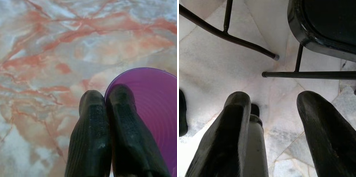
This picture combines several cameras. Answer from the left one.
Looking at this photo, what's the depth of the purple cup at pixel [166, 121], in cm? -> 12.3 centimeters
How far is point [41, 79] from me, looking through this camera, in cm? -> 23.8 centimeters
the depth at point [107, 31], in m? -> 0.310 meters
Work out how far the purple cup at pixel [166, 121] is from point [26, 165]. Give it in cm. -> 16.0 centimeters
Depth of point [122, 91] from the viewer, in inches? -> 3.4 inches
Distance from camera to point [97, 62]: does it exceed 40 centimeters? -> no
